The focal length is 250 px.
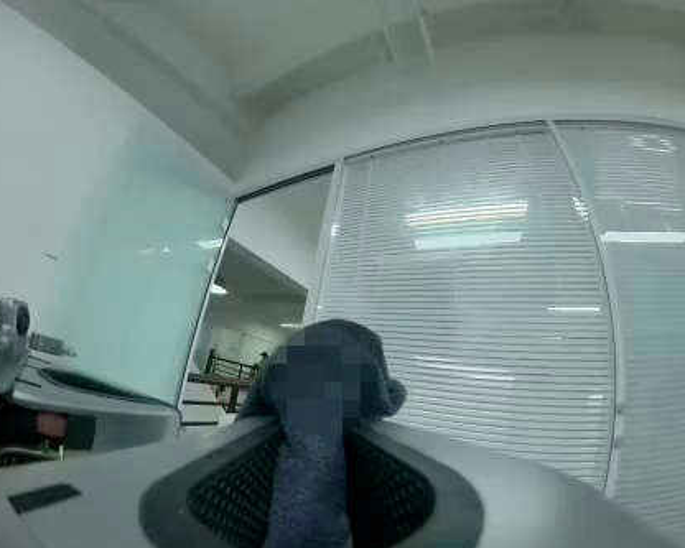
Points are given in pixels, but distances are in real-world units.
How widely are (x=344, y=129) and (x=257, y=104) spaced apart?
1129 mm

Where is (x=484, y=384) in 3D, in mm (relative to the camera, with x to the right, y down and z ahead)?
(446, 329, 673)

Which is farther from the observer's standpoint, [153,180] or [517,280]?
[153,180]

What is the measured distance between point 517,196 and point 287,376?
44.87 inches

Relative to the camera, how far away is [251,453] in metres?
0.066

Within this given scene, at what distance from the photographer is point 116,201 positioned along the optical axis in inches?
42.04

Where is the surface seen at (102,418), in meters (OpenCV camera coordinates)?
(-0.112, 0.066, 0.074)

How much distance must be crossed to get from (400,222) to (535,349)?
2.329 feet

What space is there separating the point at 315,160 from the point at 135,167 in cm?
110.5

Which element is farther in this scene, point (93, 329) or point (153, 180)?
point (153, 180)

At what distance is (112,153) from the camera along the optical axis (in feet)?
3.407

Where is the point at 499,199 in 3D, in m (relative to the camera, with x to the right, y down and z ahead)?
(0.638, -0.308, 0.924)

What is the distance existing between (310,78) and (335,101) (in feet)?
1.229

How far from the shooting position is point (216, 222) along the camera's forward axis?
166.6 cm

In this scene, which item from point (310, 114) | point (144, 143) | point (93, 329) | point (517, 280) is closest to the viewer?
point (517, 280)

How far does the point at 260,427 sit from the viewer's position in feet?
0.272

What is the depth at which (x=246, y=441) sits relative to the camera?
2.74 inches

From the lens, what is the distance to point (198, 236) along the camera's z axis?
60.36 inches

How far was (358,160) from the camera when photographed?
1366 millimetres

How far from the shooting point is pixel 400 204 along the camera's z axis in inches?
44.27

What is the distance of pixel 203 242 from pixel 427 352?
5.057ft

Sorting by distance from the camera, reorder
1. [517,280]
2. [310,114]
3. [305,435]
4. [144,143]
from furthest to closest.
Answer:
1. [310,114]
2. [144,143]
3. [517,280]
4. [305,435]

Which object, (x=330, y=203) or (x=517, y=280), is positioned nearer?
(x=517, y=280)
